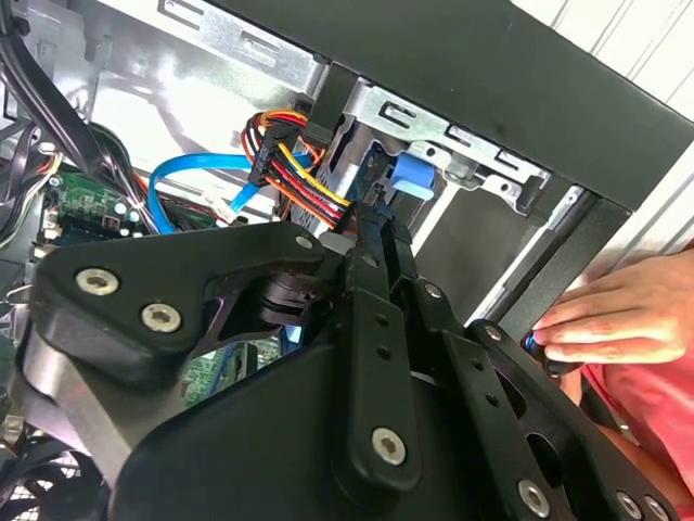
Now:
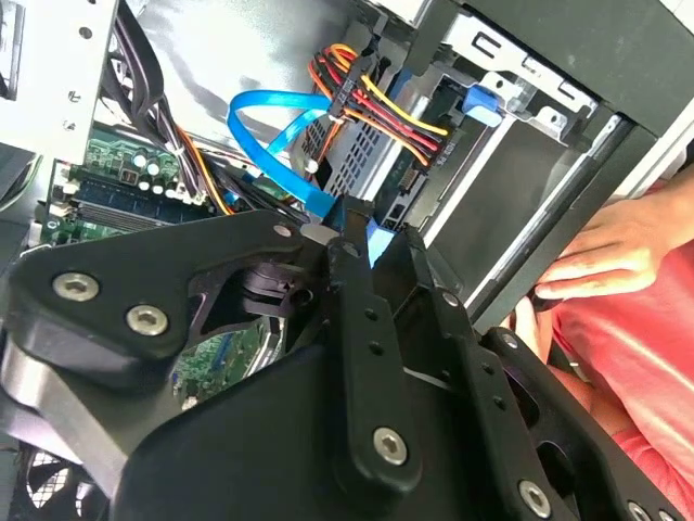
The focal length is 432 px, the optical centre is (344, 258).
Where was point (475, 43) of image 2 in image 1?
[384, 113]
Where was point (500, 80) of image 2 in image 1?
[430, 148]
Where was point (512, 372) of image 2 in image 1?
on the gripper
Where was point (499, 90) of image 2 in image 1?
[431, 159]
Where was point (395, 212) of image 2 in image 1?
hidden
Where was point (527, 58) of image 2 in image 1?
[450, 127]
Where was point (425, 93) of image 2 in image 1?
[355, 161]
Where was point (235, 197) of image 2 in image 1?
hidden
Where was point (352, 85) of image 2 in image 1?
[268, 152]
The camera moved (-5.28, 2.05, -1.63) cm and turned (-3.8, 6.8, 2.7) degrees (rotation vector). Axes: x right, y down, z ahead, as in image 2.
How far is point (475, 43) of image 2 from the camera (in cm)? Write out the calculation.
Same point in image 1: (384, 113)
Lens distortion: small
Without the rotation = (384, 113) rotated by (3.8, -6.8, -2.7) degrees = (325, 80)
Parallax in x = 325 − 475 = -150 px
Pixels from centre = 325 − 344 = -19 px
Depth = (focal length × move right − pixels from centre × move ahead) / parallax = (432 × (-5.28) − (-19) × (-1.63)) / (-150) = (-2280.96 − 30.97) / (-150) = -2311.93 / (-150) = 15.4 cm
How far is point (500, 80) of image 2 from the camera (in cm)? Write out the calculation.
Same point in image 1: (430, 148)
Lens distortion: small
Without the rotation = (430, 148) rotated by (3.8, -6.8, -2.7) degrees = (373, 116)
Parallax in x = 373 − 500 = -127 px
Pixels from centre = 373 − 344 = 29 px
Depth = (focal length × move right − pixels from centre × move ahead) / parallax = (432 × (-5.28) − 29 × (-1.63)) / (-127) = (-2280.96 − (-47.27)) / (-127) = -2233.69 / (-127) = 17.6 cm
